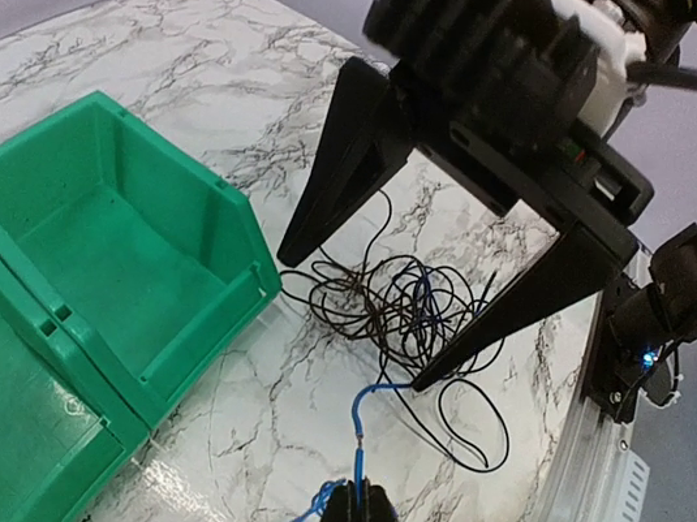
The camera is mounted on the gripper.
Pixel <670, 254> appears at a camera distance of 322 mm.
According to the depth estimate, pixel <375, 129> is 148 mm from the camera.
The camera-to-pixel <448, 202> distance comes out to 422 mm.
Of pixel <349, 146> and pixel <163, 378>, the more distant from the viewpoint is pixel <163, 378>.
